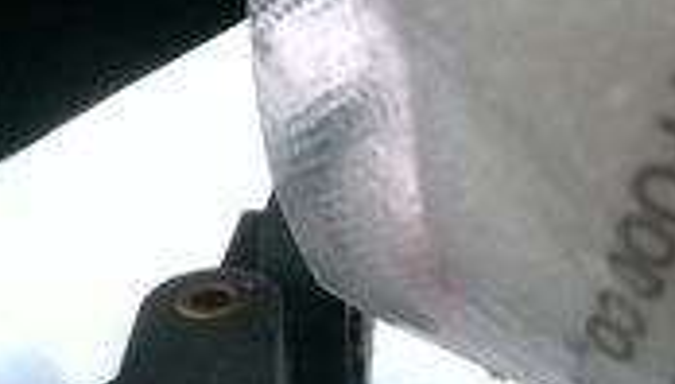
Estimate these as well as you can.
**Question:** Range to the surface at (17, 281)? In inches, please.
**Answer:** 13.9 inches

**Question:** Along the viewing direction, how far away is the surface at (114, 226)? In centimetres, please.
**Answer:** 35.1 centimetres

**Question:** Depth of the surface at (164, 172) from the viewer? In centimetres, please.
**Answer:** 36.4 centimetres

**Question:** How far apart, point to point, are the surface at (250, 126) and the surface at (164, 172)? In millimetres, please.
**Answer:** 40 millimetres

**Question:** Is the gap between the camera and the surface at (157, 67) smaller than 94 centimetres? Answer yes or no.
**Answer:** yes

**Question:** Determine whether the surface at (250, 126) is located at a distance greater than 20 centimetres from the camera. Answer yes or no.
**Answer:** yes

